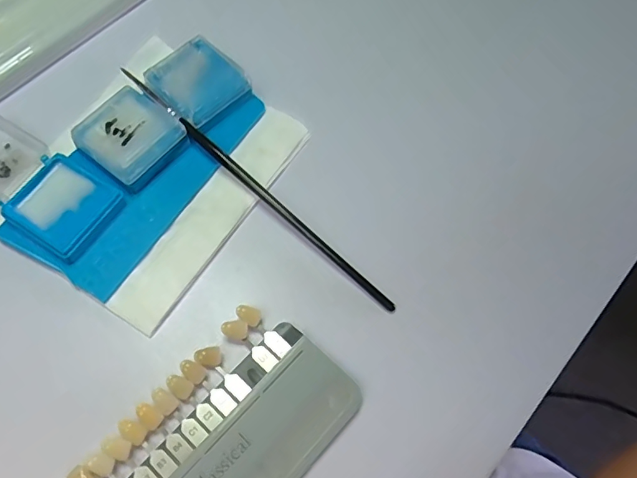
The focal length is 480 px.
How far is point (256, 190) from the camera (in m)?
0.232
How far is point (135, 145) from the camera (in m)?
0.229
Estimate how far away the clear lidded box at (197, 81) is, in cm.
25.1
